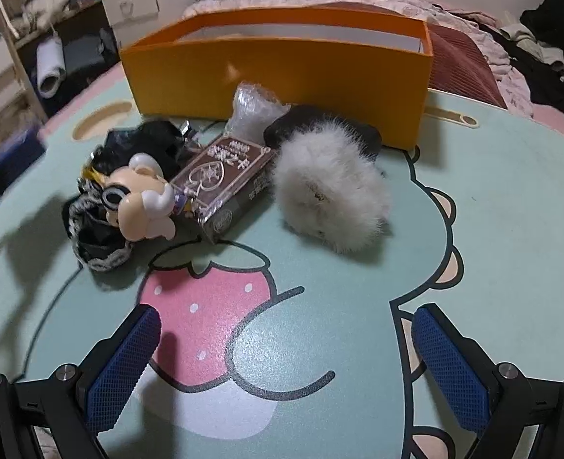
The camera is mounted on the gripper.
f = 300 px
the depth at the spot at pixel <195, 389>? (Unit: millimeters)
103 millimeters
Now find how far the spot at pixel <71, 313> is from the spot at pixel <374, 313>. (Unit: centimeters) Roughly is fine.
15 centimeters
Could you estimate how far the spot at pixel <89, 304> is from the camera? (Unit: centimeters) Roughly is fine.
13 centimeters
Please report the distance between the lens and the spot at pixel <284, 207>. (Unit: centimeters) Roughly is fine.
14 centimeters
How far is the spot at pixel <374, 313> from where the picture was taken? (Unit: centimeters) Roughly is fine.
12 centimeters
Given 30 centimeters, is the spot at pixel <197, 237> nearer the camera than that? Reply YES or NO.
YES
